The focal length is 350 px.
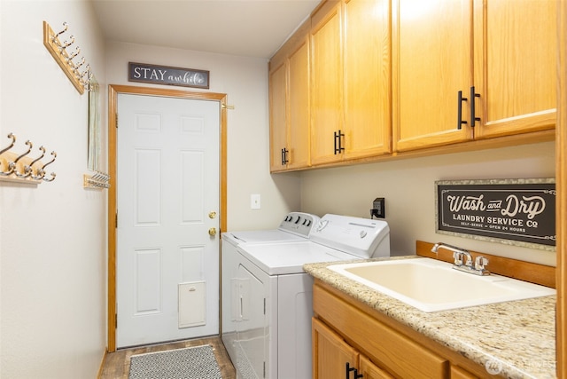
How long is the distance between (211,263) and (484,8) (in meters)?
2.52

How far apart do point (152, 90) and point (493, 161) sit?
95.5 inches

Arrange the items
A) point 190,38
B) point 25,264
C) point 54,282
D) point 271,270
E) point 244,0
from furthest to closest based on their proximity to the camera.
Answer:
point 190,38
point 244,0
point 271,270
point 54,282
point 25,264

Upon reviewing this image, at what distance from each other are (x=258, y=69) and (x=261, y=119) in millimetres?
435

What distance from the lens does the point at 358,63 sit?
172cm

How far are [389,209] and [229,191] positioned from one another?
1450mm

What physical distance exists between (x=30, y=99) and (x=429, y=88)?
1330 mm

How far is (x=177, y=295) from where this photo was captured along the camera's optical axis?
2.86m

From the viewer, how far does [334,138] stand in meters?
1.94

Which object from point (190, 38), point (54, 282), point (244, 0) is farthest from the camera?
point (190, 38)

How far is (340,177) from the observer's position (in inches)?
100.0

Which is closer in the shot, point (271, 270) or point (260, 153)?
point (271, 270)

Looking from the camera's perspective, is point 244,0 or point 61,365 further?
point 244,0

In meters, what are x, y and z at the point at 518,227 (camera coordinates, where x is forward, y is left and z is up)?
(1.28, -0.86, -0.14)

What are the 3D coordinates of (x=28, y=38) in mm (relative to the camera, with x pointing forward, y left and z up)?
(1040, 756, 447)

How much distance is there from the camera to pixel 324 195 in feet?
9.10

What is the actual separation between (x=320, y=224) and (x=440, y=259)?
34.6 inches

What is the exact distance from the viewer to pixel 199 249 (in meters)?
2.92

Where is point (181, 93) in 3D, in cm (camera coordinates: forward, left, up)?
(286, 84, 78)

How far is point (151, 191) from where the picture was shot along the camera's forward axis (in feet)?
9.18

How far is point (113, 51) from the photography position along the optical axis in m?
2.71

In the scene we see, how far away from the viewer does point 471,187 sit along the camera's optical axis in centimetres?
148

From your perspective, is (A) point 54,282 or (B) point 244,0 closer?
(A) point 54,282
